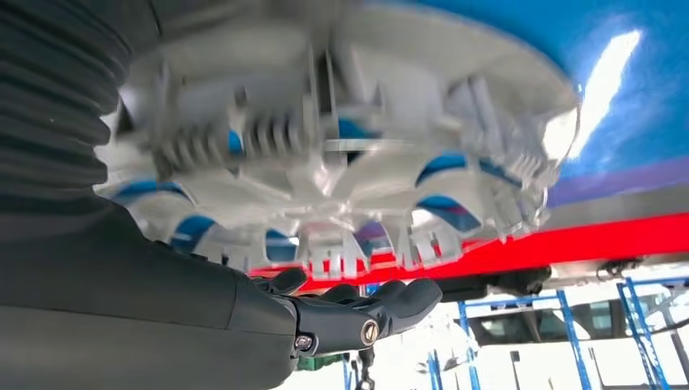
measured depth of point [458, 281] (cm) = 120.8
